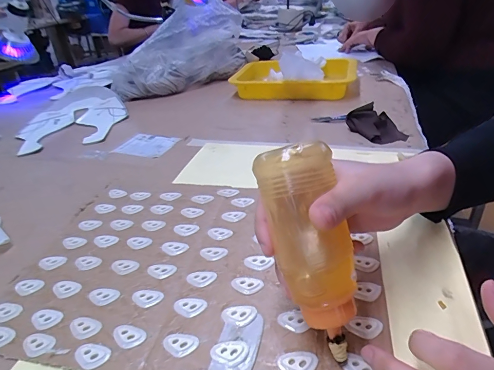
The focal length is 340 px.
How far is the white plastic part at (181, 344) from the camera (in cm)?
24.4
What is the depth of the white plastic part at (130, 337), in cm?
25.1
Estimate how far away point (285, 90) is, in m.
0.701
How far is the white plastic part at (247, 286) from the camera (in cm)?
28.1
